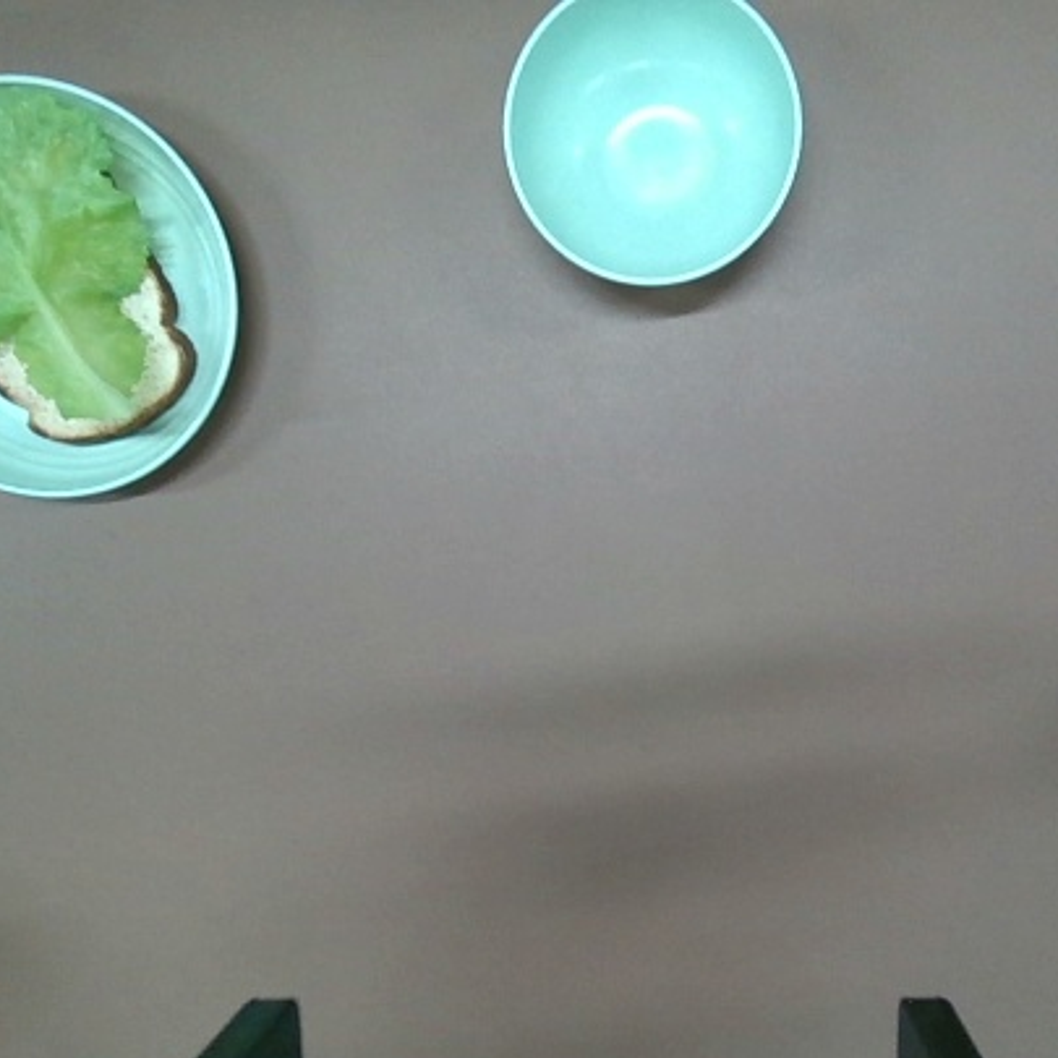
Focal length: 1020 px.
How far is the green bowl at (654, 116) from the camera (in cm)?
47.4
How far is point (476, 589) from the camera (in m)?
0.543
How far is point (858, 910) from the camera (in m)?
0.576
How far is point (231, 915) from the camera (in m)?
0.580
